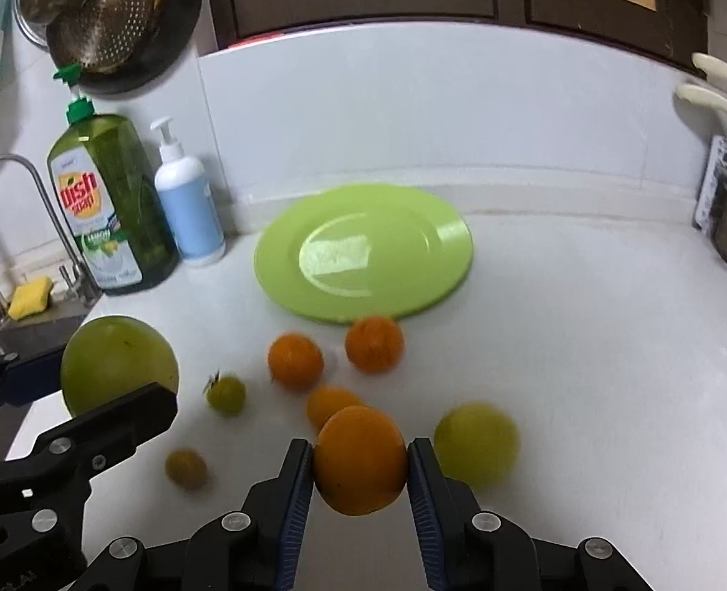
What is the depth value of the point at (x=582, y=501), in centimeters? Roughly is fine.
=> 18
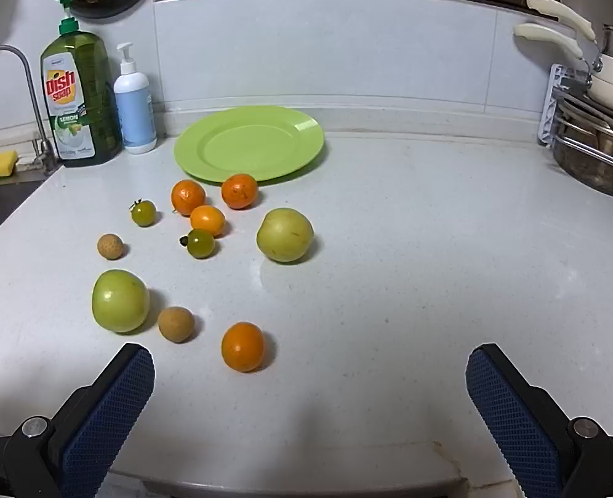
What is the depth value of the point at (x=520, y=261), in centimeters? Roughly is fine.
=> 35
